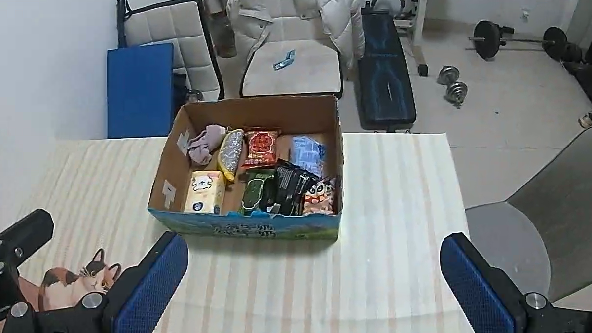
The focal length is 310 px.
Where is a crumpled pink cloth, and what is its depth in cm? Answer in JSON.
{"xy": [205, 142], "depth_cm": 60.2}
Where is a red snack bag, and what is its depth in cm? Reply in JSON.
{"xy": [261, 147], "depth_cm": 60.3}
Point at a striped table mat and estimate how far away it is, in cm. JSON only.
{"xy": [394, 207], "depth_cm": 54.8}
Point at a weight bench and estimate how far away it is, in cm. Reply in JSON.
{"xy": [385, 74], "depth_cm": 156.3}
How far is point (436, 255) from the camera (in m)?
0.484
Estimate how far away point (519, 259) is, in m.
0.695
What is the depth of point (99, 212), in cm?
56.2
